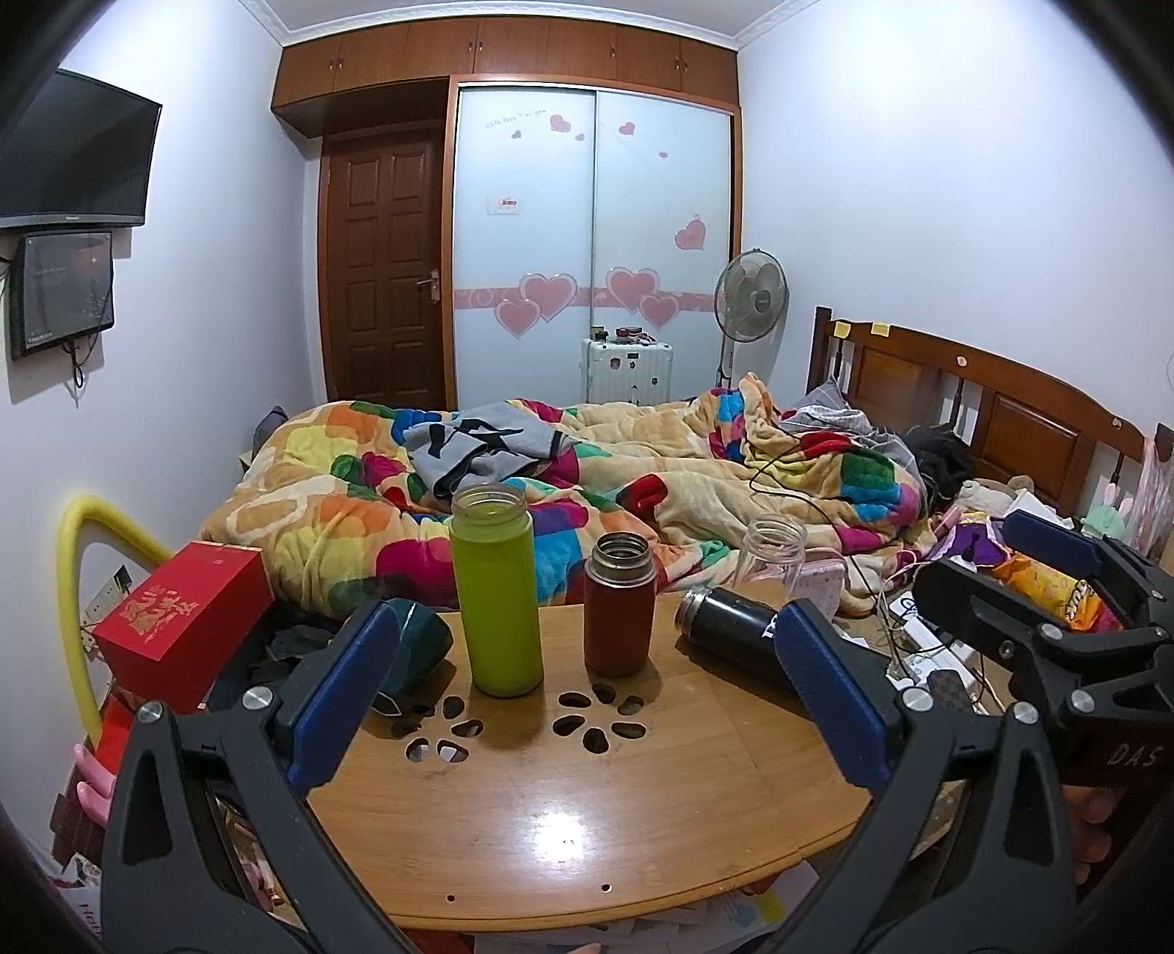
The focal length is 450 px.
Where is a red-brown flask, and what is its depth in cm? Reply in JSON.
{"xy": [618, 604], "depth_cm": 34.6}
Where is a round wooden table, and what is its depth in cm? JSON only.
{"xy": [588, 808], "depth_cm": 25.5}
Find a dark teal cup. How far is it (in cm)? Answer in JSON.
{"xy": [415, 643], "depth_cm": 33.6}
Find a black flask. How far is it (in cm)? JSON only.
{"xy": [723, 624], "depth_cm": 37.8}
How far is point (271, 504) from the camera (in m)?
0.615
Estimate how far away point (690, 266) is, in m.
2.191
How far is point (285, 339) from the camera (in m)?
2.106
